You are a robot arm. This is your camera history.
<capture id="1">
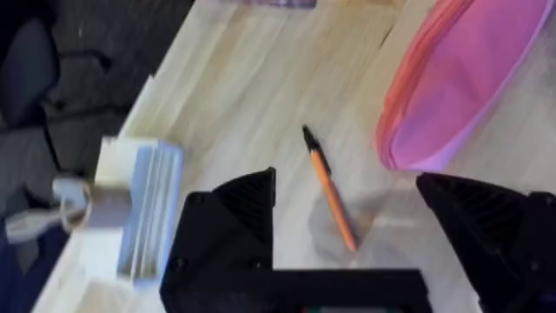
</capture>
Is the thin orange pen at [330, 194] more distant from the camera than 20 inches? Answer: No
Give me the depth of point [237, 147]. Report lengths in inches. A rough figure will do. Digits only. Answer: 17
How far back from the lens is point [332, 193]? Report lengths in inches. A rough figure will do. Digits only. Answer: 14
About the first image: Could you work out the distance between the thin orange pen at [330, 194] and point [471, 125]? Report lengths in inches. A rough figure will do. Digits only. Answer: 6
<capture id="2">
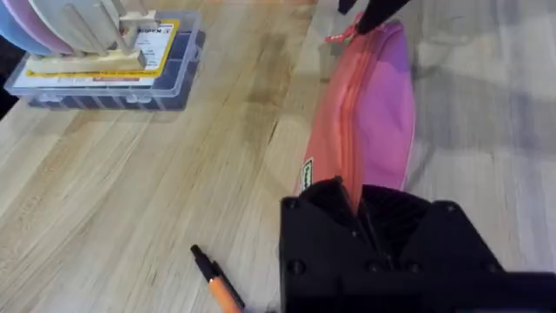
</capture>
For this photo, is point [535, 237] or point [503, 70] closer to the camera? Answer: point [535, 237]
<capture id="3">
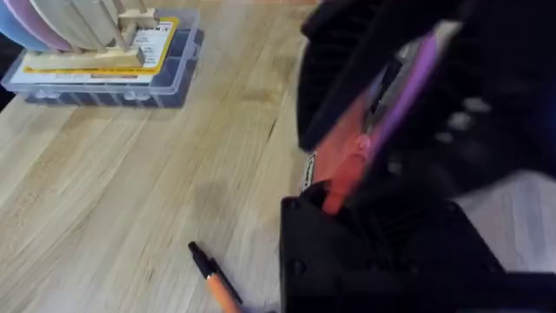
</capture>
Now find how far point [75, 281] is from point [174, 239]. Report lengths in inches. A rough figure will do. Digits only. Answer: 3
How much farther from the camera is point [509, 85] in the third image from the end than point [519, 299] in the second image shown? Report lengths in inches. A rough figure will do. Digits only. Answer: 9
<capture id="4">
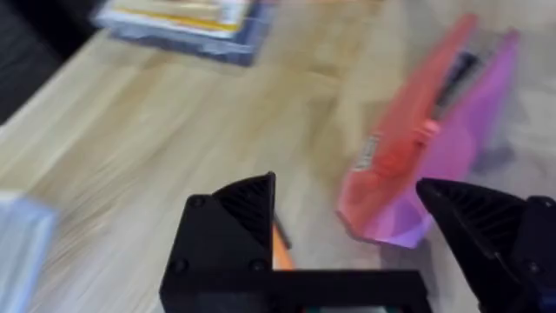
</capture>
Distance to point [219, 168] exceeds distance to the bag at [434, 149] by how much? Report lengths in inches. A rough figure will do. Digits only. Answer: 4
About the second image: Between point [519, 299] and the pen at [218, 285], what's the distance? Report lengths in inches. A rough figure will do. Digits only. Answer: 8
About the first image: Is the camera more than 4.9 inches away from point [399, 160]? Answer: Yes
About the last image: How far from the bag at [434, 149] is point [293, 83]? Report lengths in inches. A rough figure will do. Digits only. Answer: 7
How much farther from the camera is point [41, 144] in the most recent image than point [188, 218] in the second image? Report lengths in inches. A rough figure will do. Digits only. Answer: 2
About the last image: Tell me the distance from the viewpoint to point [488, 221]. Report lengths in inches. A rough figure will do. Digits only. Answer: 6
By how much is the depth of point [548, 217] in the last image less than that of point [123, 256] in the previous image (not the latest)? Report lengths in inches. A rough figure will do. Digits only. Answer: 5
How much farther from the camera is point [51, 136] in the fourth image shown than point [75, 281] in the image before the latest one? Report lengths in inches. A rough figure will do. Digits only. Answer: 3
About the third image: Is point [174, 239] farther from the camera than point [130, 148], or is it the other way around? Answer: point [130, 148]
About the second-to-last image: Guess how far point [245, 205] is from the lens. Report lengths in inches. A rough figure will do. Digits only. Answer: 12
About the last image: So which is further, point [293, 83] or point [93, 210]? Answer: point [293, 83]
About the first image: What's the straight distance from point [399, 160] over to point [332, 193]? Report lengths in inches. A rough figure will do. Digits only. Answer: 3
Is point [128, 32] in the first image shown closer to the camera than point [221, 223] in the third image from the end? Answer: No
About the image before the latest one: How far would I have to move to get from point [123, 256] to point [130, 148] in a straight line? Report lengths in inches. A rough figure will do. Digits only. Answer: 5
